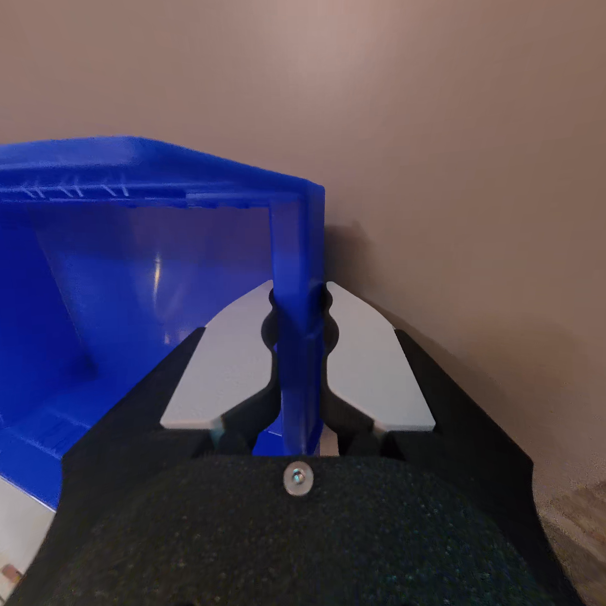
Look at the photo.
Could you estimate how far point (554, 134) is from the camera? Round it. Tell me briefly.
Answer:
I'd say 0.10 metres.
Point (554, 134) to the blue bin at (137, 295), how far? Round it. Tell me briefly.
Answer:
Straight line: 0.27 metres.
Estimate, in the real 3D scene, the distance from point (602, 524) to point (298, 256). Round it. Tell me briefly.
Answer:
Around 1.57 metres, point to point.
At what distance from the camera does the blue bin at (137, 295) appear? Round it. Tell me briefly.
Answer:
0.22 metres, roughly.
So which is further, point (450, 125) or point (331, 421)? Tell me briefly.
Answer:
Point (450, 125), I'd say.
